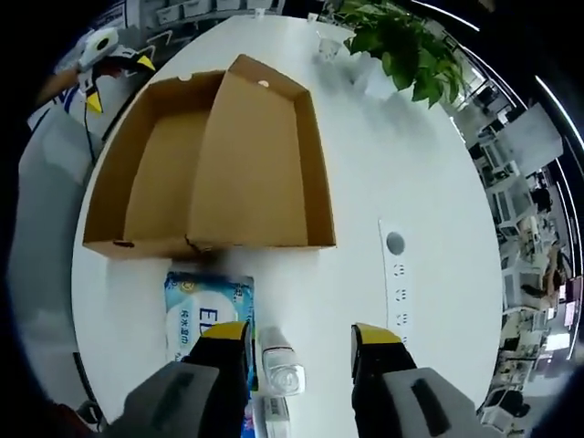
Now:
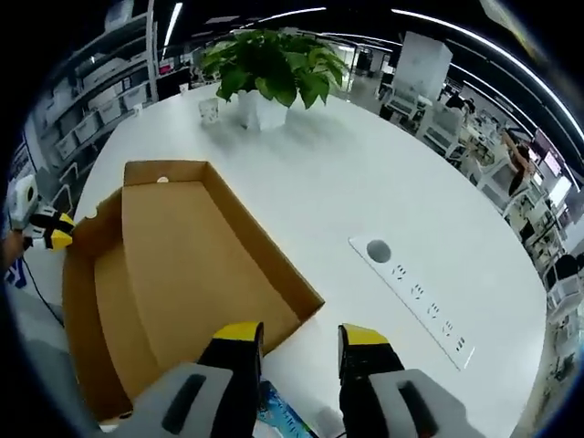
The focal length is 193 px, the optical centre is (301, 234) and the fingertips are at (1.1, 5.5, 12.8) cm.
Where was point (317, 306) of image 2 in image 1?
[327, 244]
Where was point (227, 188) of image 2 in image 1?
[315, 121]
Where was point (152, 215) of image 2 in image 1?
[244, 105]
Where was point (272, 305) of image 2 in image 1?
[296, 224]
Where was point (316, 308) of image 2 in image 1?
[325, 245]
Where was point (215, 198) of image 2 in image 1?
[299, 122]
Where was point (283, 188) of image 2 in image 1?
[357, 148]
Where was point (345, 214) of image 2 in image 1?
[389, 200]
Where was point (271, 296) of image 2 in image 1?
[299, 219]
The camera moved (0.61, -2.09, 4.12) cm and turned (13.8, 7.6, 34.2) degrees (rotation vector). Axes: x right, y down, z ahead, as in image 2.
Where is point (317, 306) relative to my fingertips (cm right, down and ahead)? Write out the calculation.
Same point in image 1: (327, 244)
Lens distortion: too large to triangulate
Depth ≈ 18.7 cm
Right of the camera ≈ 1.6 cm
Down from the camera ≈ 7.3 cm
Offset = (right, down, depth) - fingertips = (1.6, 7.3, 18.7) - (1.1, 5.5, 12.8) = (0.5, 1.8, 5.9) cm
Between the fingers? no
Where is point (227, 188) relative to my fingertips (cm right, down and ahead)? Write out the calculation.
Same point in image 1: (315, 121)
Lens distortion: too large to triangulate
Depth ≈ 25.9 cm
Right of the camera ≈ -10.7 cm
Down from the camera ≈ -6.7 cm
Offset = (right, down, depth) - fingertips = (-10.7, -6.7, 25.9) - (1.1, 5.5, 12.8) = (-11.8, -12.2, 13.1) cm
Between the fingers? no
